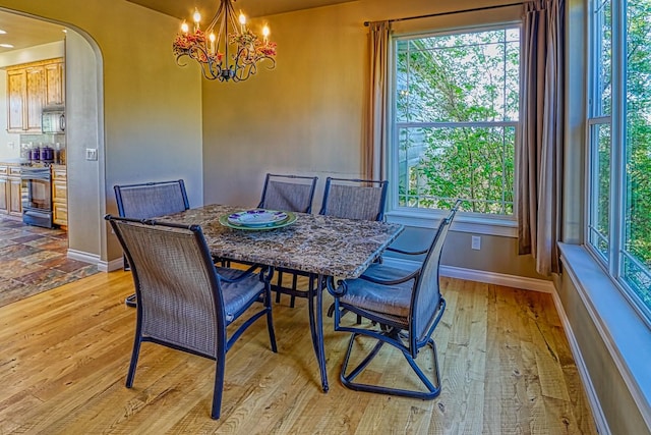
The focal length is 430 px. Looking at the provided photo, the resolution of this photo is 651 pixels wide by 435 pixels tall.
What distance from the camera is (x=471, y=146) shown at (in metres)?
3.78

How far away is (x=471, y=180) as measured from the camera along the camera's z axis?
151 inches

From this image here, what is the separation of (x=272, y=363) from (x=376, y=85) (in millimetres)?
2604

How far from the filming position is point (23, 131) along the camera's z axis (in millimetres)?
6574

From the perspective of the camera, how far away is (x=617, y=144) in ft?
6.64

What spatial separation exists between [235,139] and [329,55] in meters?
1.42

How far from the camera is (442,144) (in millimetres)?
3896

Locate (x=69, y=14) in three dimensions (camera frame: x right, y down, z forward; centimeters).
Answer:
(-211, -167, 352)

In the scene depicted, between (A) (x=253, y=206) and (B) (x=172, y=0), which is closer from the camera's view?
(B) (x=172, y=0)

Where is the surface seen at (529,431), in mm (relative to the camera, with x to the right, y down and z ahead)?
(885, 927, 1851)

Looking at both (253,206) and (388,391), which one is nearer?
(388,391)

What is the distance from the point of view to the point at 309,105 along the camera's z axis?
434cm

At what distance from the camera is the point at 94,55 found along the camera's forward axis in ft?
13.2

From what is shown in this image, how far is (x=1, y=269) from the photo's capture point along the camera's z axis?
161 inches

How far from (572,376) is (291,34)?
3804 millimetres

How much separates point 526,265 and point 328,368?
217 centimetres

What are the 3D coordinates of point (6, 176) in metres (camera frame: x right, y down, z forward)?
(-4.86, -0.62, 6.50)

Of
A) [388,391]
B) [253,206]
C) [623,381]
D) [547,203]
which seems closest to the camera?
[623,381]

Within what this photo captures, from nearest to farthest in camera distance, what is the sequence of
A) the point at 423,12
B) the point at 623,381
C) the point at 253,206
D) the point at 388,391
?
the point at 623,381 → the point at 388,391 → the point at 423,12 → the point at 253,206

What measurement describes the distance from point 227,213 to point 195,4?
2301 mm

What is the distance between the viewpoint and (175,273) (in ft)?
6.16

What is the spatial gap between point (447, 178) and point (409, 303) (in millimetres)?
2147
